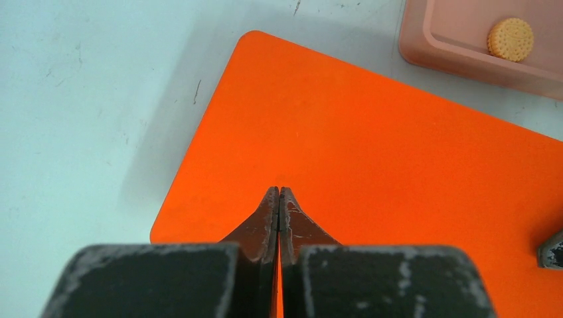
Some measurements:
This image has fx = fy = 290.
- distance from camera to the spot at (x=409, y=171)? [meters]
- 0.208 m
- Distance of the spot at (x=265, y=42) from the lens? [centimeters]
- 21.5 cm
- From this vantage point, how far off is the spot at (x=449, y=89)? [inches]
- 12.8 in
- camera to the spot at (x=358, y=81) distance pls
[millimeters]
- 213 mm
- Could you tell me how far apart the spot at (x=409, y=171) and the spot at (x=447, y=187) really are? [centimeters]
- 3.0 cm
